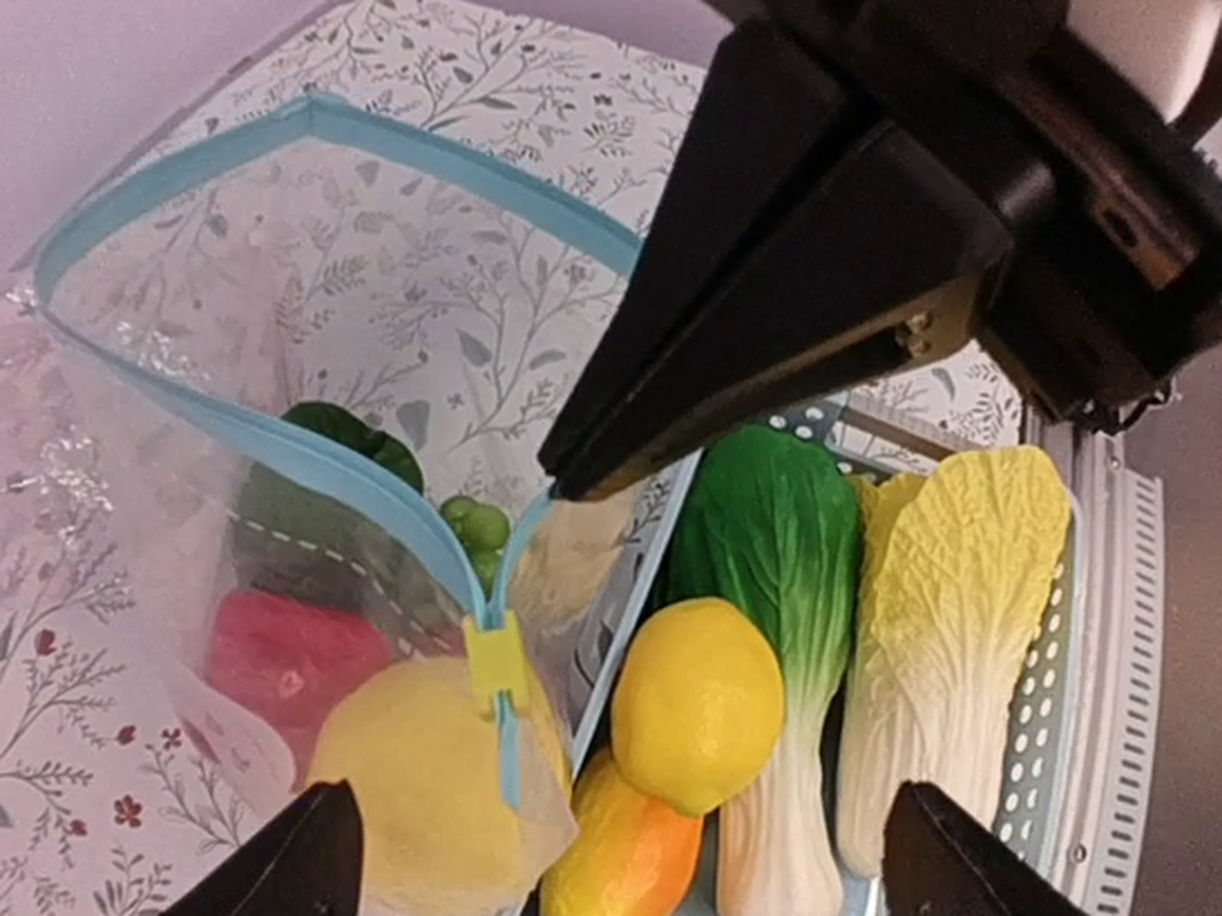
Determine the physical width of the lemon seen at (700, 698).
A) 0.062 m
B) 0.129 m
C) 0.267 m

A)

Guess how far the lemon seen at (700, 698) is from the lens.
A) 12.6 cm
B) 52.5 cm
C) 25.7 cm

C)

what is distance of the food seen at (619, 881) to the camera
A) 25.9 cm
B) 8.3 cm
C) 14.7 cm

A)

